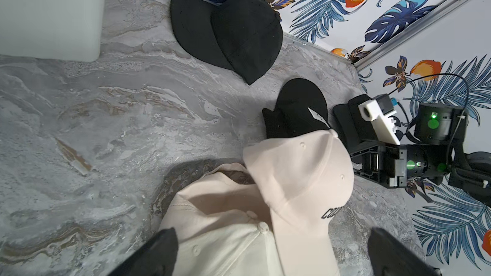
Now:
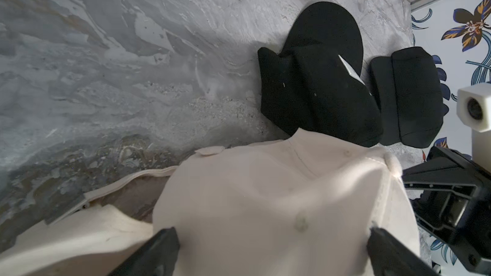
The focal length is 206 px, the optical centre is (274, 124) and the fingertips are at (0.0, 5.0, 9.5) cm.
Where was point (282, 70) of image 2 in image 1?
[275, 119]
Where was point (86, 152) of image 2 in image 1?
[190, 167]
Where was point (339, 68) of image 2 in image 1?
[307, 114]
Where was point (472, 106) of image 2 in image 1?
[365, 111]
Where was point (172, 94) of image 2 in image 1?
[222, 138]
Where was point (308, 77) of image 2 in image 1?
[289, 121]
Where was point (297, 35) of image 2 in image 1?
[281, 99]
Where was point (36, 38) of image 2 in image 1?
[169, 118]
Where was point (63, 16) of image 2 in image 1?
[178, 107]
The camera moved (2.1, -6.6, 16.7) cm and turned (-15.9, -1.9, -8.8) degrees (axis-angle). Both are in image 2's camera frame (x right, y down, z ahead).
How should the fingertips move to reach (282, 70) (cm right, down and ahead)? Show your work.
In image 1: (275, 119)
Lens distortion: small
With the camera's turn undone = (275, 119) rotated by (15.9, 1.9, 8.8) degrees = (287, 61)
Parallax in y = 61 − 70 = -9 px, too small to triangulate
Estimated depth ≈ 23.2 cm
Right of the camera ≈ 1.0 cm
Down from the camera ≈ -5.7 cm
Offset = (right, down, depth) − fingertips = (1.0, -5.7, 23.2) − (0.0, 5.0, 9.5) = (1.0, -10.7, 13.7) cm
Between the fingers? no
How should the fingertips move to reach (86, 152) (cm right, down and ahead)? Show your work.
In image 1: (190, 167)
Lens distortion: small
With the camera's turn undone = (190, 167) rotated by (15.9, 1.9, 8.8) degrees = (198, 97)
Parallax in x = 198 − 86 = 112 px
Pixels from centre = 198 − 274 = -76 px
Depth = (focal length × move right − pixels from centre × move ahead) ÷ parallax = (206 × 2.1 − (-76) × 16.7) ÷ 112 = (432.6 − (-1269.2)) ÷ 112 = 1701.8 ÷ 112 = 15.2 cm
Right of the camera ≈ -13.8 cm
Down from the camera ≈ 1.9 cm
Offset = (right, down, depth) − fingertips = (-13.8, 1.9, 15.2) − (0.0, 5.0, 9.5) = (-13.8, -3.1, 5.7) cm
Between the fingers? no
